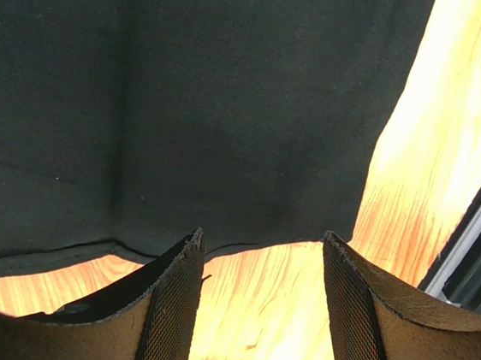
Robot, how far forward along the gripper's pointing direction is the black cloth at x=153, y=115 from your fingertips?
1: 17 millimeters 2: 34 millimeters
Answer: 2: 34 millimeters
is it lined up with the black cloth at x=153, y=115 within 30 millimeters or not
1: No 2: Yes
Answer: 1: No
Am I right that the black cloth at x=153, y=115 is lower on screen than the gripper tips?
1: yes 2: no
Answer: 2: no
